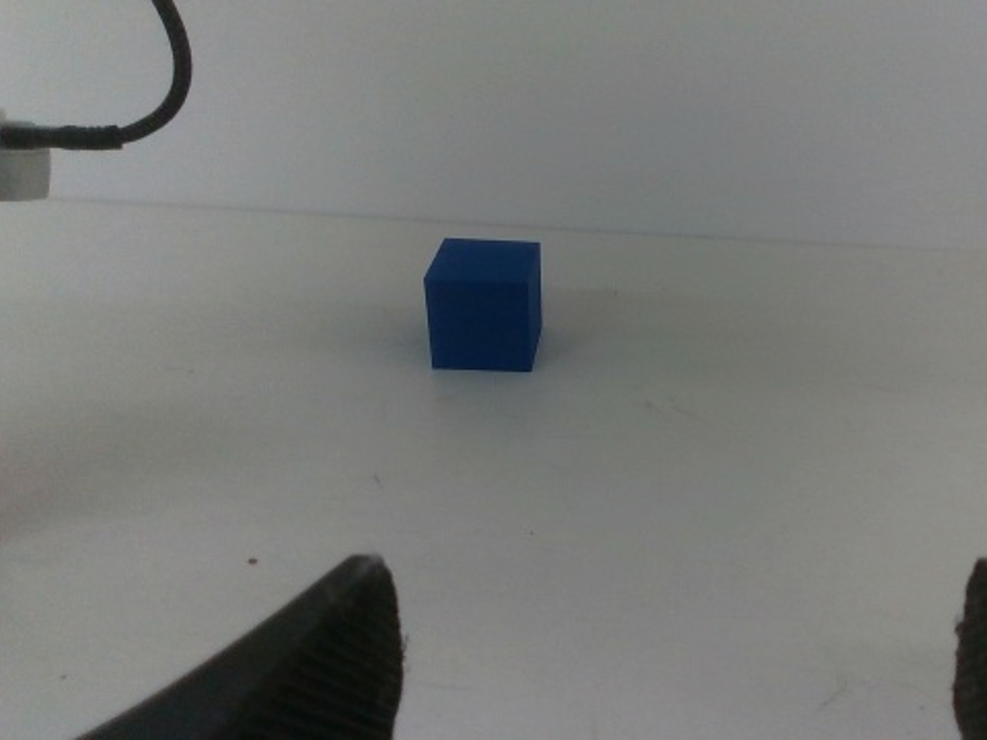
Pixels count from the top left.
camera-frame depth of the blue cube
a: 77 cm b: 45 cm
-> b: 45 cm
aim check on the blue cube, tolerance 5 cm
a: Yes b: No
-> b: No
